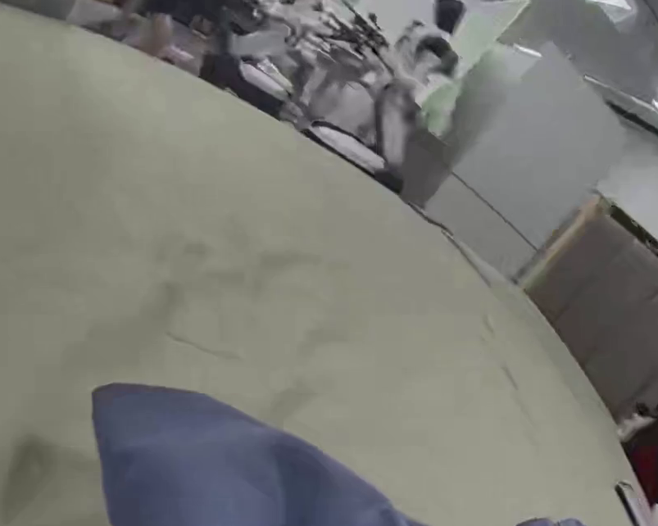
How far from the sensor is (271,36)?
3.398 metres

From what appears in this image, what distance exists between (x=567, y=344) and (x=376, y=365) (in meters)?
1.027

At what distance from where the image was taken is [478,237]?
11.157ft

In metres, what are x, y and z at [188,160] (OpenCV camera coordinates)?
(-0.119, -0.095, 0.404)

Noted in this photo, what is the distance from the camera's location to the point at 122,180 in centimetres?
29.4

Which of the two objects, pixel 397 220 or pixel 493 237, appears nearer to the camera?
pixel 397 220

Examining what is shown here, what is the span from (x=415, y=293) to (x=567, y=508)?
0.269 m

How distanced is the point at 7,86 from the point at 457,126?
11.300 feet

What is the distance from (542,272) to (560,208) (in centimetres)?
236.0

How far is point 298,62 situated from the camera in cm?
364.9

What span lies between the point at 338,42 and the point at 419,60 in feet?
2.956

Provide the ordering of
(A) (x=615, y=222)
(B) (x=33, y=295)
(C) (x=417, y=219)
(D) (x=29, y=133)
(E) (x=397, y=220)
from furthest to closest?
1. (A) (x=615, y=222)
2. (C) (x=417, y=219)
3. (E) (x=397, y=220)
4. (D) (x=29, y=133)
5. (B) (x=33, y=295)

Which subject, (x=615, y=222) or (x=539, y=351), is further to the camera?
(x=615, y=222)

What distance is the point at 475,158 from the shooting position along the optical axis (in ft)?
10.319

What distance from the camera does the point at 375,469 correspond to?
0.216m

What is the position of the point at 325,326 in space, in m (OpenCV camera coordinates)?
(-0.002, 0.041, 0.304)

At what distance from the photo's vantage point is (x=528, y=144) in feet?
10.222

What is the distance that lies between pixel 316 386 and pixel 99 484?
138 millimetres

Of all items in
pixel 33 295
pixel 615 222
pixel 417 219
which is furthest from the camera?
pixel 615 222

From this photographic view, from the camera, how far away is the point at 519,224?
3366mm

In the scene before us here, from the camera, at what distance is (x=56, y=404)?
130 mm

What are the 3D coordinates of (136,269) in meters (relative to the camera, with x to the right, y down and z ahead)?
(-0.095, 0.001, 0.220)
